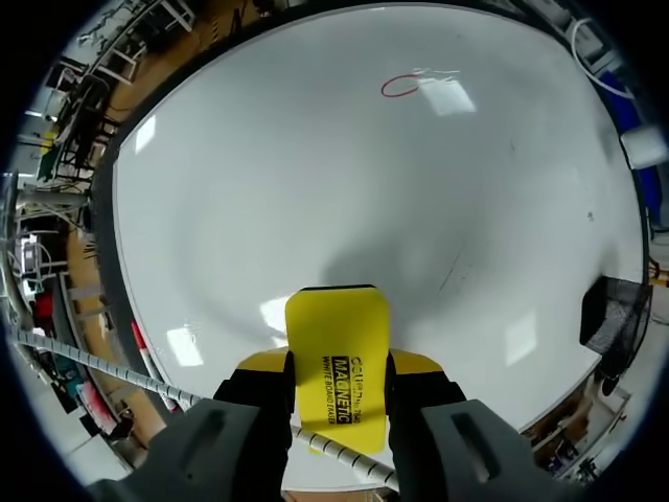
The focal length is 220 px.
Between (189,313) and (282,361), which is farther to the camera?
(189,313)

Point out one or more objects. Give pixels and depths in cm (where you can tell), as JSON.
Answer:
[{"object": "red ring", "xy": [397, 87]}, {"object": "eraser", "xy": [337, 324], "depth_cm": 9.3}, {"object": "board", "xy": [314, 178], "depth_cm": 15.1}]

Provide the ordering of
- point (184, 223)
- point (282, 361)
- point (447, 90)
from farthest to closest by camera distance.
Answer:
1. point (184, 223)
2. point (447, 90)
3. point (282, 361)

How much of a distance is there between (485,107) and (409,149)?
0.319 ft

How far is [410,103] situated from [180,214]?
0.23 meters

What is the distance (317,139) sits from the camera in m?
0.15

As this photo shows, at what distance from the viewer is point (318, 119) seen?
0.485ft

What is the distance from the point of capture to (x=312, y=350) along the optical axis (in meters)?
0.09

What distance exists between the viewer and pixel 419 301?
149mm

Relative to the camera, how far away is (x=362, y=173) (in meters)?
0.15

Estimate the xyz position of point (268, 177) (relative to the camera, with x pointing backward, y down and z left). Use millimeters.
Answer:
(-155, -60, 55)

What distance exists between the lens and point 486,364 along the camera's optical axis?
14.6 cm

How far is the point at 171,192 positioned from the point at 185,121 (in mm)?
83

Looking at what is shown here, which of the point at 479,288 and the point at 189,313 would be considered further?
the point at 189,313

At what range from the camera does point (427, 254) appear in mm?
147

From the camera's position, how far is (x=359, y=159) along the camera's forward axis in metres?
0.15

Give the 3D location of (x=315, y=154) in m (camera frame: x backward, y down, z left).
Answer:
(-0.150, -0.075, 0.018)

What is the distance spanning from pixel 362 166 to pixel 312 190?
40 mm
